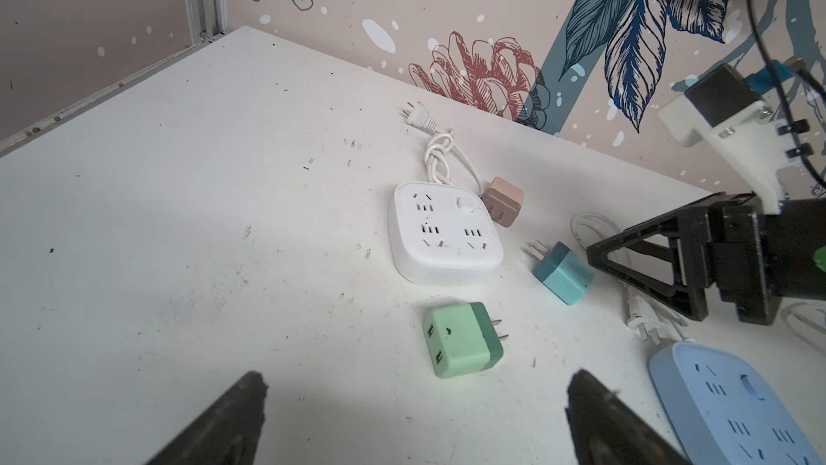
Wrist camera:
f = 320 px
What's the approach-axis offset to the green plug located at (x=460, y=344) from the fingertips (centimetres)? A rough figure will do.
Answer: approximately 9 cm
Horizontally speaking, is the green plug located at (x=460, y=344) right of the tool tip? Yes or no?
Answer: yes
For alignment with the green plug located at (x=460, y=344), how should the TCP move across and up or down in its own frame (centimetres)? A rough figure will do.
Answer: right by 3 cm / down by 9 cm
